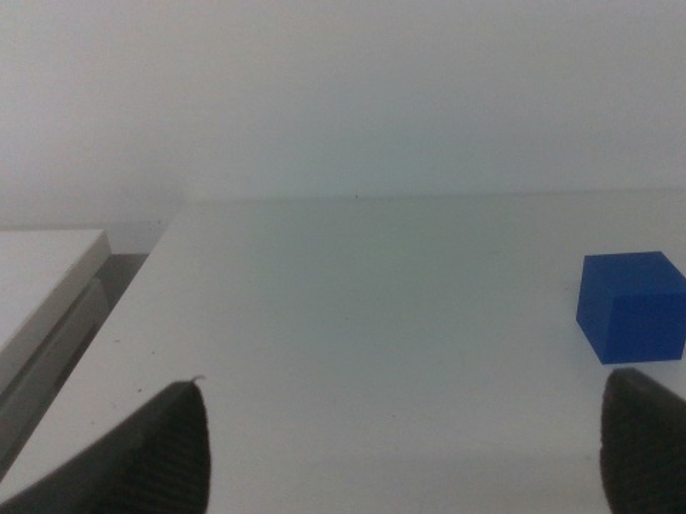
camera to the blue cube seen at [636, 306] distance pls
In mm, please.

approx. 371mm

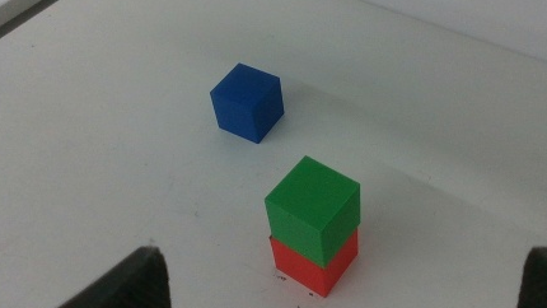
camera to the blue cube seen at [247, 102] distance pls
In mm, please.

approx. 540mm

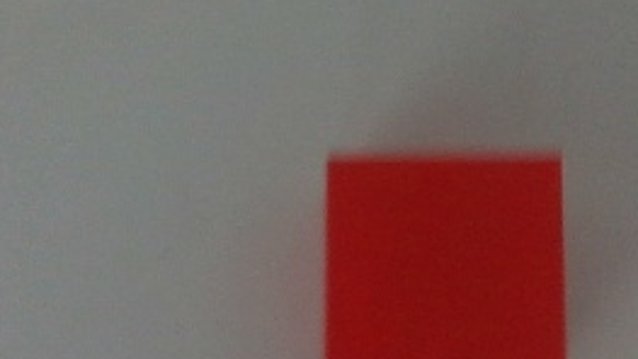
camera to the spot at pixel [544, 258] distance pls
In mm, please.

approx. 227mm

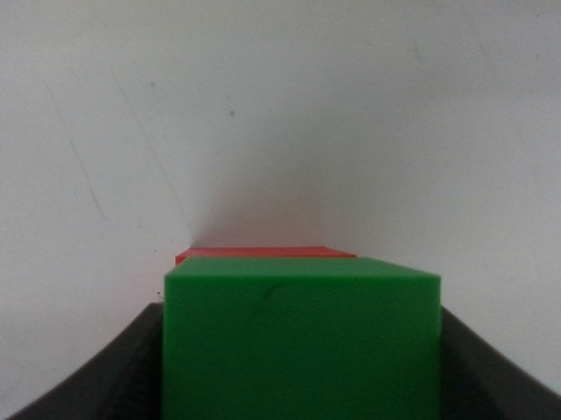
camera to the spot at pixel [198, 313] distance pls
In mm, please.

approx. 97mm

